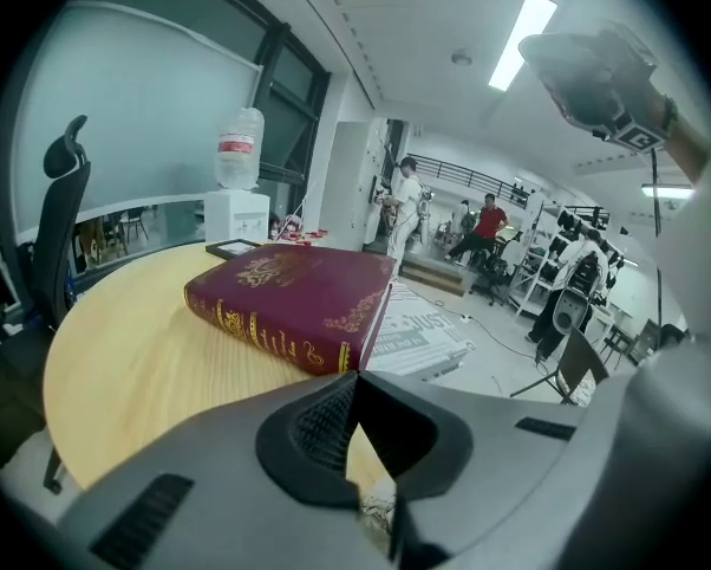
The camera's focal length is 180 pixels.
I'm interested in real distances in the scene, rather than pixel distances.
The distance from point [511, 343] to point [365, 180] is 8.4 ft.
Ranking point [412, 260] and point [491, 313] by depth, the farther comes out as point [412, 260].
From where the picture was taken, point [339, 211] is about 6.7 ft away.
Point [199, 228] and point [517, 278] differ in depth, and the closer of them is point [199, 228].
The depth of point [511, 343] is 5.2 ft.
The camera is separated from point [365, 180] by 6.6 ft.
